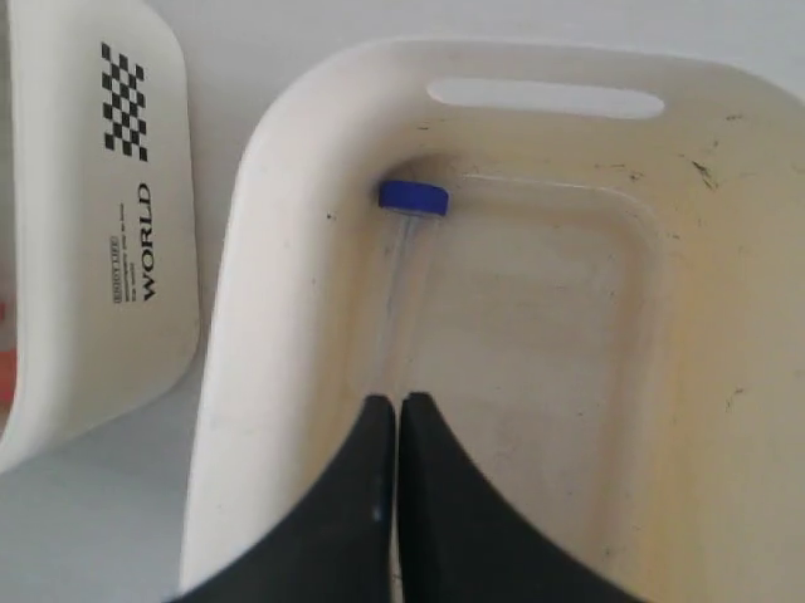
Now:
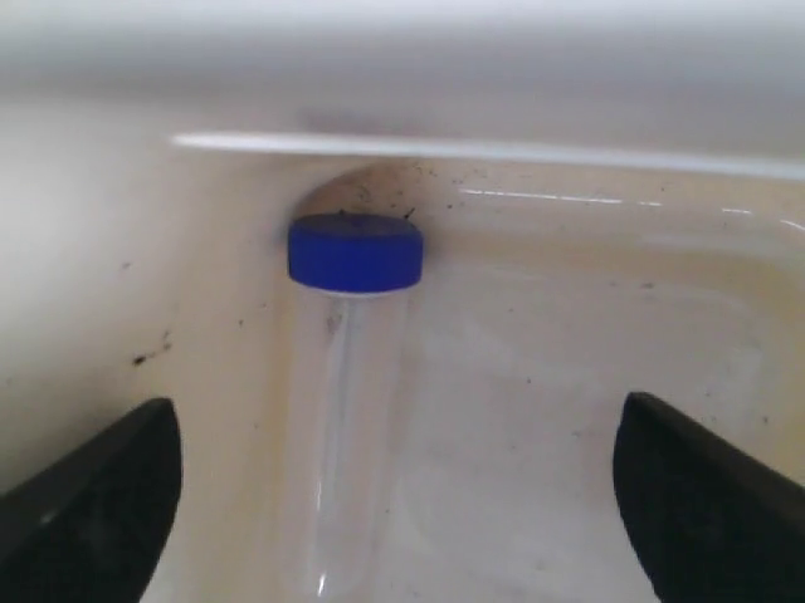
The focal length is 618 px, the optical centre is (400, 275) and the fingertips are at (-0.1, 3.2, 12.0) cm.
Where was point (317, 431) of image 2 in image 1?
[382, 294]
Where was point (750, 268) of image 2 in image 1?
[606, 216]
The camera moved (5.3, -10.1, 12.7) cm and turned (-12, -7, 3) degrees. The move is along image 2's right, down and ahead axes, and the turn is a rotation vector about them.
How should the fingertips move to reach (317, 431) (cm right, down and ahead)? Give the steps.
In image 1: (382, 294)
Lens distortion: small
Corrected for the turn = (382, 294) rotated by (12, 7, -3) degrees = (456, 162)
Disparity in y = 162 − 431 = -269 px
Pixels from centre = 162 − 275 = -113 px
Depth = (focal length × move down − pixels from centre × move ahead) ÷ disparity = (618 × (-10.1) − (-113) × 12.7) ÷ (-269) = (-6241.8 − (-1435.1)) ÷ (-269) = -4806.7 ÷ (-269) = 17.9 cm
Right of the camera = (x − centre x) × depth ÷ focal length = (317 − 400) × 17.9 ÷ 618 = -2.4 cm
Down from the camera = (y − centre y) × depth ÷ focal length = (431 − 275) × 17.9 ÷ 618 = 4.5 cm
From the fingertips = (right, down, depth) − fingertips = (-2.4, 4.5, 17.9) − (-0.1, 3.2, 12.0) = (-2.3, 1.3, 5.9) cm
Between the fingers? no
